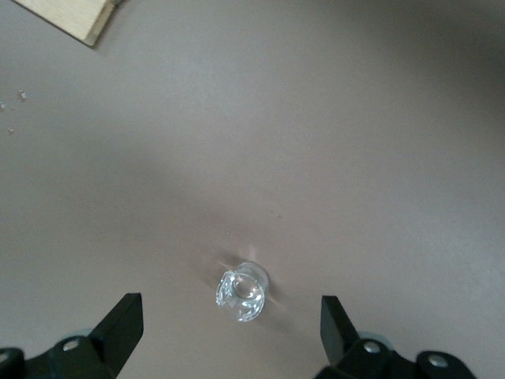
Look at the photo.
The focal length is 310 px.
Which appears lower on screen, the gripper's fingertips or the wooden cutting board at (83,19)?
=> The gripper's fingertips.
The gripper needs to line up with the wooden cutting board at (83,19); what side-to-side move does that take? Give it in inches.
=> Left: 7.8 inches.
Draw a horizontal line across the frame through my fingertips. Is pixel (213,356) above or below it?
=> Below.
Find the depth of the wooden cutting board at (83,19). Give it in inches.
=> 14.7 inches.
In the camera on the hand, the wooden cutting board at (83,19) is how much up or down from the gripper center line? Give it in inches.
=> Up: 9.7 inches.
